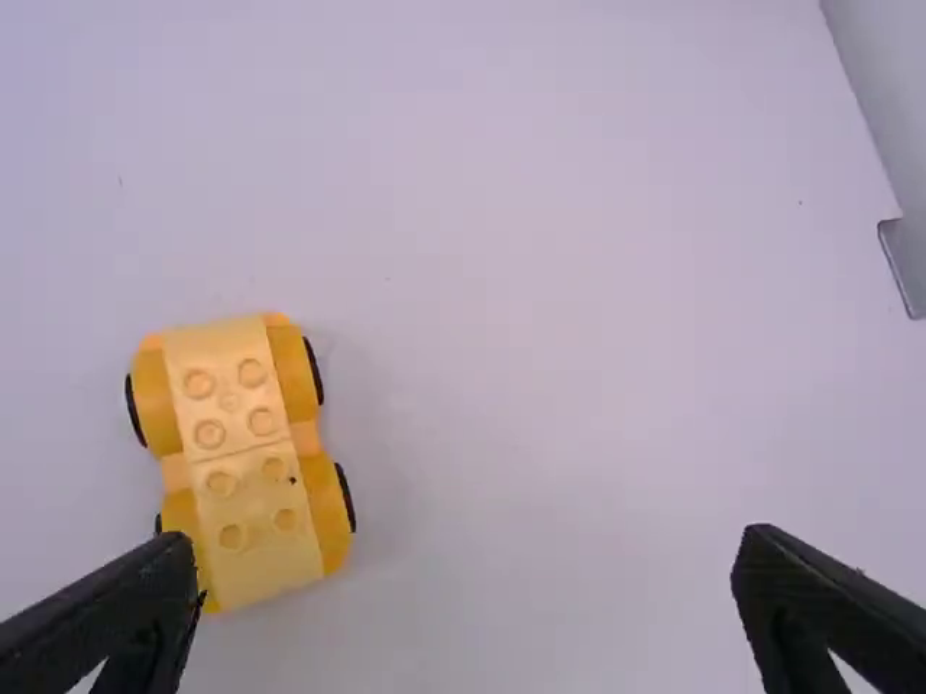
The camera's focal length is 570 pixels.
The estimated length of the yellow car at 223,396 is 89 mm.
The true width of the yellow car at 223,396 is 50 mm.
By my estimate, the yellow car at 223,396 is 177 mm from the camera.
